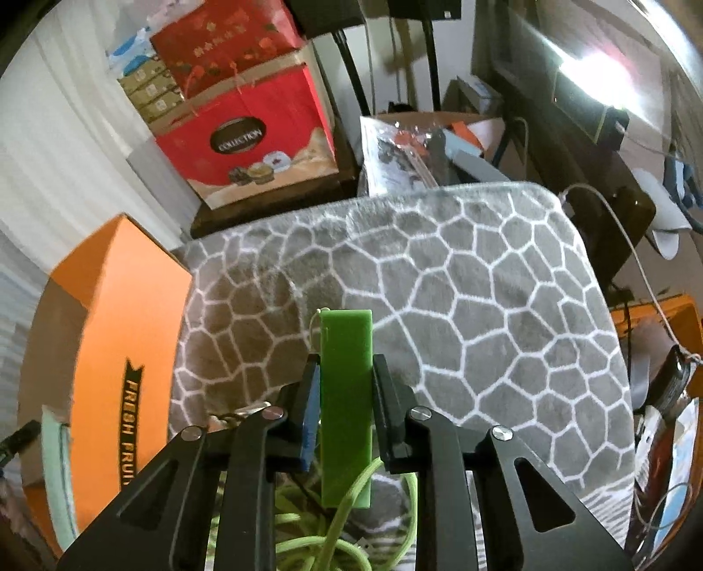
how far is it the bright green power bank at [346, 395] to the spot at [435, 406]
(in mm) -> 59 millimeters
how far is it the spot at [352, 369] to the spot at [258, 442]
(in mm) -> 51 millimeters
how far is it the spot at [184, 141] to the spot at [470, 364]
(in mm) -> 564 millimeters
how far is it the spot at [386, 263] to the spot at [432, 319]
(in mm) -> 50 millimeters
